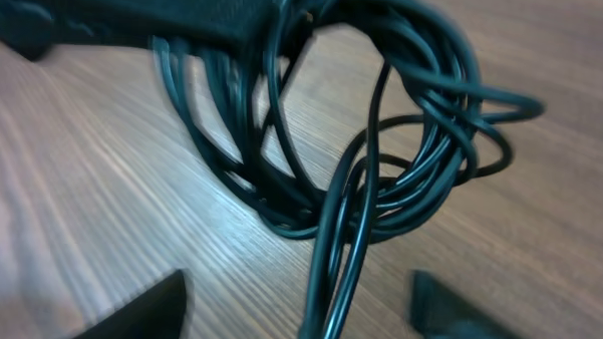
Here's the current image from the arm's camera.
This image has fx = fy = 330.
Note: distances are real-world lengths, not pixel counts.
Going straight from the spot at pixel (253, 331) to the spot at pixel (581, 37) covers 45.4 centimetres.
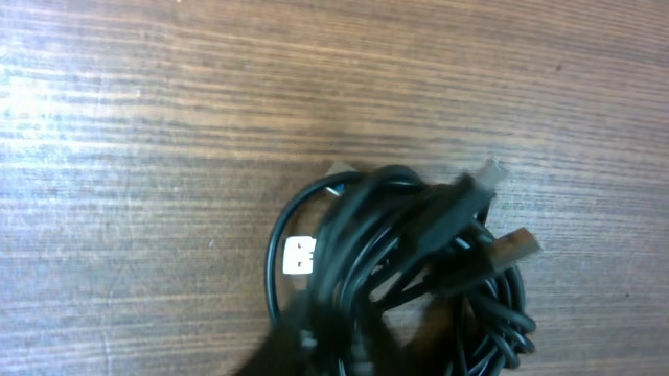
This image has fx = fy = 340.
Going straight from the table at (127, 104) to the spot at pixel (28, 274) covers 5.8 centimetres.
